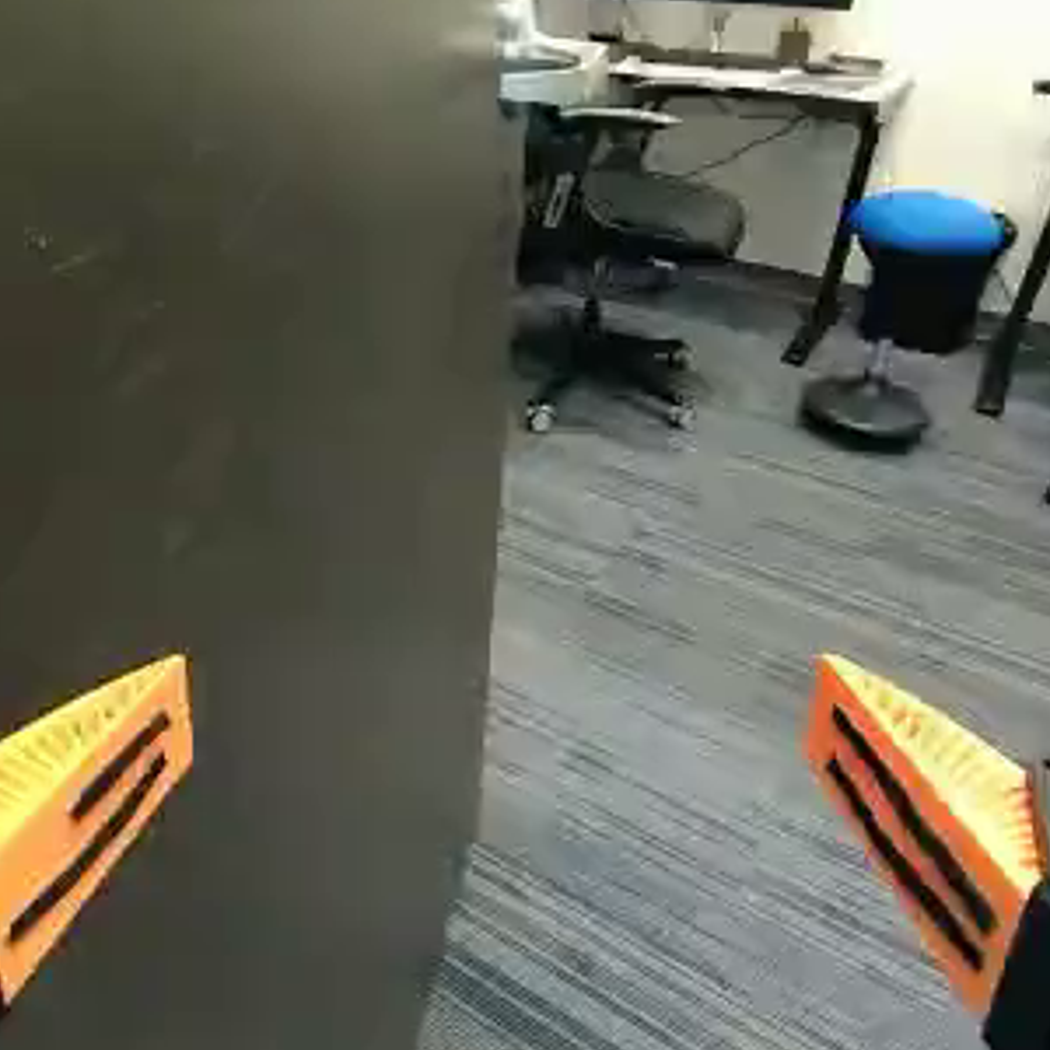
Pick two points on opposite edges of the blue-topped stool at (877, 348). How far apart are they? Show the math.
Physical span ≈ 60.3 cm
Edges: (839, 436), (947, 193)
Span in pixels = √((947 − 839)² + (436 − 193)²) = 266 px
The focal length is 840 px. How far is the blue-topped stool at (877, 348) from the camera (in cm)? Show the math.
Distance from the camera = focal length × physical span ÷ span in pixels = 840 × 60.3 ÷ 266 = 190.4 cm
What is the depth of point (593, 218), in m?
1.92
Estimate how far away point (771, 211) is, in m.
2.97
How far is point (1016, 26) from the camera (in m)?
2.38
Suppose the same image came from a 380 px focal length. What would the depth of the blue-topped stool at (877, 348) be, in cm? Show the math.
Distance from the camera = focal length × physical span ÷ span in pixels = 380 × 60.3 ÷ 266 = 86.1 cm
